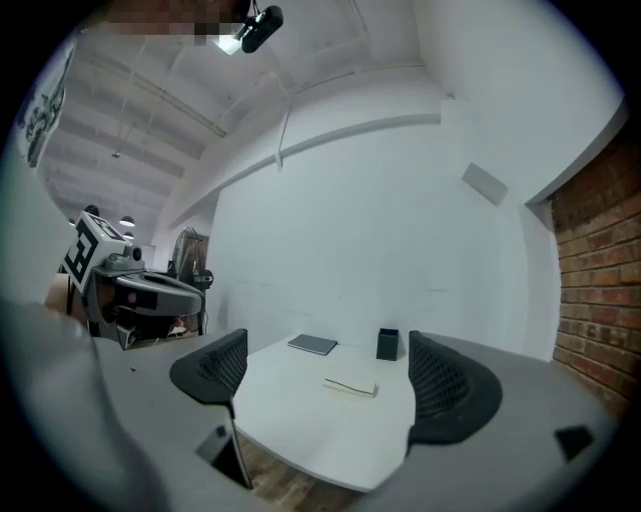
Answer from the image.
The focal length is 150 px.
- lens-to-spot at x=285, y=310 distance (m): 0.980
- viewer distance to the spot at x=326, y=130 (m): 1.016
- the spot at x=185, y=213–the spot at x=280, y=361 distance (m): 3.552
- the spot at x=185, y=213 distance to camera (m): 2.490
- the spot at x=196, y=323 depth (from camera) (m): 1.062
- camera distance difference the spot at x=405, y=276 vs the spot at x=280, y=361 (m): 0.135
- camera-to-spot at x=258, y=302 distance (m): 1.109
